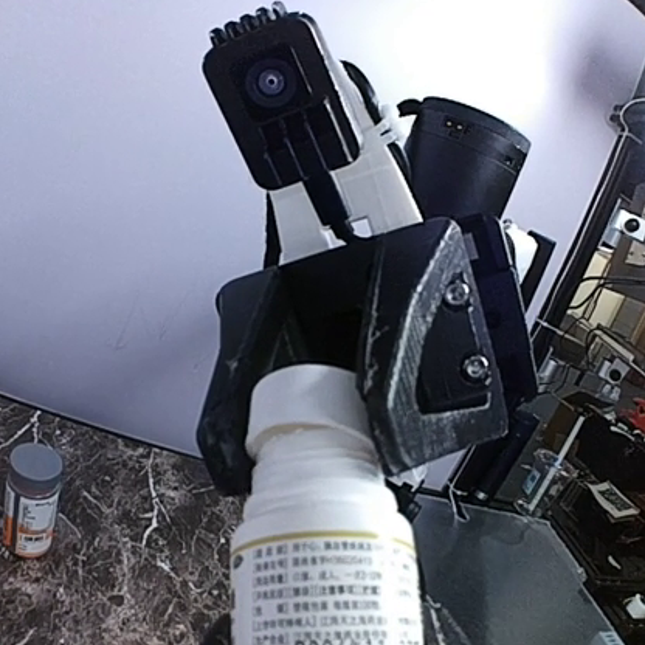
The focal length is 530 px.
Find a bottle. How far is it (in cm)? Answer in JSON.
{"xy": [326, 594], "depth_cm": 7.4}
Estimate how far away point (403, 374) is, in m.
0.100
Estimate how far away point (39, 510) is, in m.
0.429
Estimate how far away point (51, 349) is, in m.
0.728
